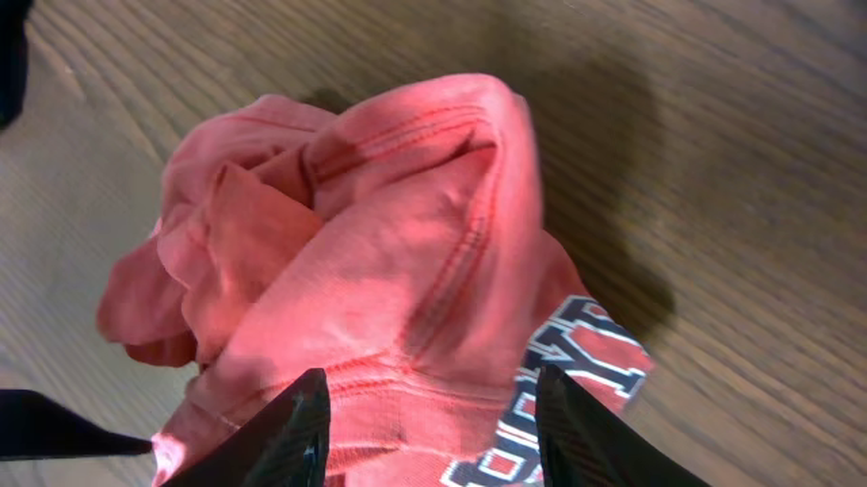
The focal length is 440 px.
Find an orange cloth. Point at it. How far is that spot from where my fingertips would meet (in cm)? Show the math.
Where the fingertips would meet: at (428, 402), depth ~ 9.5 cm
Orange cloth: at (350, 256), depth ~ 11.9 cm
Ahead = object depth - fingertip depth = 11.9 - 9.5 = 2.4 cm
Right of the fingertips ~ -2.1 cm
Down from the fingertips ~ -3.1 cm
Total distance = sqrt(ahead**2 + right**2 + down**2) = sqrt(2.4**2 + (-2.1)**2 + (-3.1)**2) = 4.4 cm
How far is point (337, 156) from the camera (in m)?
0.147
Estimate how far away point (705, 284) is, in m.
0.178
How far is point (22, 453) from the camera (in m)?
0.150
